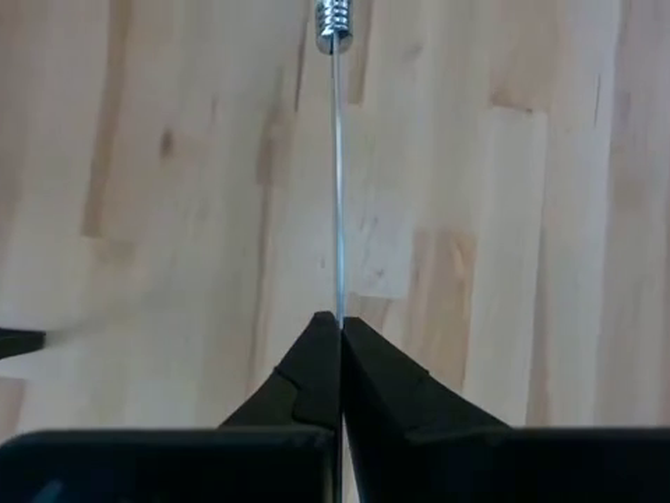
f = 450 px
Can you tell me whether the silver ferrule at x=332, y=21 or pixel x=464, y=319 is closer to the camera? The silver ferrule at x=332, y=21.
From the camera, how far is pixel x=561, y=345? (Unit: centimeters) 31.6 centimetres.
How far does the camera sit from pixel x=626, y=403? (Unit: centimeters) 31.9 centimetres.
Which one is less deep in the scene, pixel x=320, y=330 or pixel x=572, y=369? Pixel x=320, y=330.
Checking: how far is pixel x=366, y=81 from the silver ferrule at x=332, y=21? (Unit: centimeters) 20.9 centimetres.
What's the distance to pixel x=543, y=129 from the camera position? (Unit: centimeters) 32.6 centimetres.
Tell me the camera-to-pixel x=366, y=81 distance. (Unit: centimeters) 31.3 centimetres.
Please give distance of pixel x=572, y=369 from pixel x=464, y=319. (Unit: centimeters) 8.2 centimetres.
